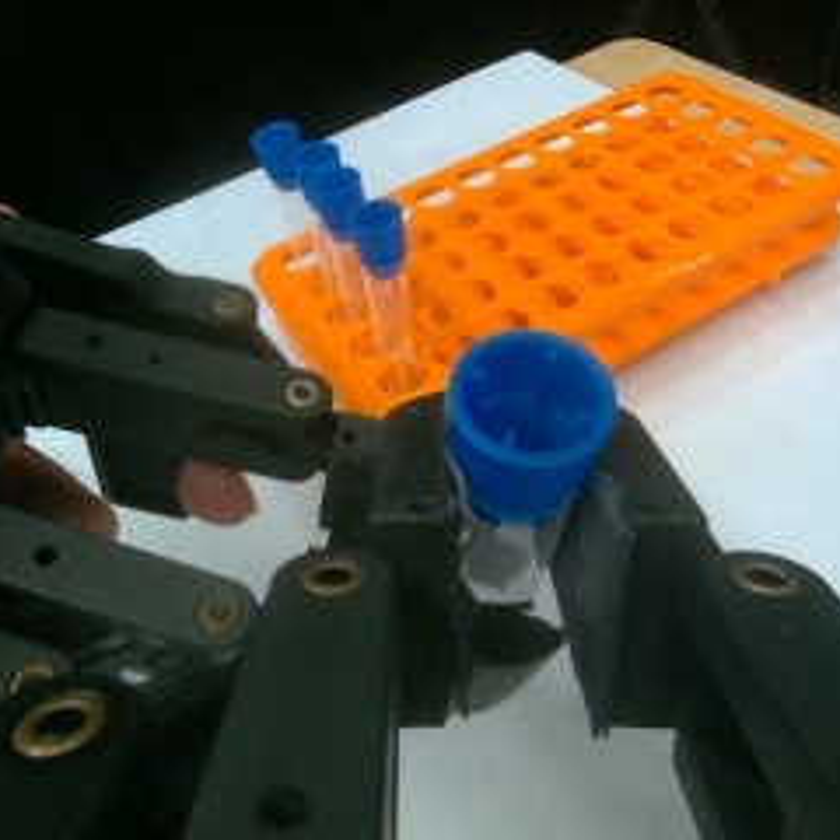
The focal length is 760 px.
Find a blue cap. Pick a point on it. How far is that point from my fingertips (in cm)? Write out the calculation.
Where the fingertips would meet: pixel (488, 463), depth ~ 11.2 cm
Blue cap: pixel (530, 397), depth ~ 9.5 cm
Forward = object depth - fingertip depth = 9.5 - 11.2 = -1.7 cm
Right of the fingertips ~ 0.4 cm
Down from the fingertips ~ -0.9 cm
Distance = sqrt(forward**2 + right**2 + down**2) = sqrt((-1.7)**2 + 0.4**2 + (-0.9)**2) = 2.0 cm
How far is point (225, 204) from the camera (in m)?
0.455
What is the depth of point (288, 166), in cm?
25.3
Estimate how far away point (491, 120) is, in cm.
47.7
